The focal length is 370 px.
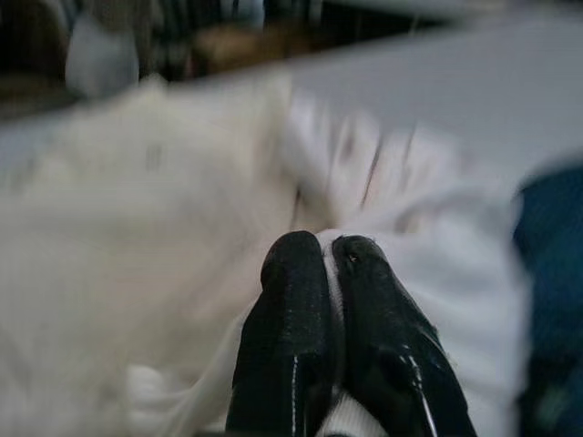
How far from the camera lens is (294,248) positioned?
8.4 centimetres

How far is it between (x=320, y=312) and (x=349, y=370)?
0.037 feet

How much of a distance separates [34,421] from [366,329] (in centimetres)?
13.6

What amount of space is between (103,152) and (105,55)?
2.678 feet

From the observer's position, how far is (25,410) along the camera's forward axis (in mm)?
135

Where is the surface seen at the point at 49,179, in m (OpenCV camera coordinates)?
(-0.161, -0.027, 0.244)

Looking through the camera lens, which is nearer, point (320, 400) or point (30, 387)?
point (320, 400)

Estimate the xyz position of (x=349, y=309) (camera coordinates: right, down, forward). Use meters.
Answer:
(0.011, 0.017, 0.070)

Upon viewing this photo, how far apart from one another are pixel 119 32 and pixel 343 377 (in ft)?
3.719

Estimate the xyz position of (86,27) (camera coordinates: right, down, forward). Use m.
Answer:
(-0.550, -0.514, 0.981)

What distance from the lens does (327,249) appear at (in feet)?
0.299

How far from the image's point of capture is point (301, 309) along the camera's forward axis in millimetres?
65

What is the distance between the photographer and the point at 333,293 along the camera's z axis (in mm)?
77

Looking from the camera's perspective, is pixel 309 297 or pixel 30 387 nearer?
pixel 309 297

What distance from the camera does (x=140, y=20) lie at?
0.931 m

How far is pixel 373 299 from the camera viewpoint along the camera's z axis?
68 mm

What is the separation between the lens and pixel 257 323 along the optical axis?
65 millimetres

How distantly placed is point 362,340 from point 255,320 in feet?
0.062

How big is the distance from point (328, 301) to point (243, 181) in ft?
0.577

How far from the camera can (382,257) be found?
0.084 meters
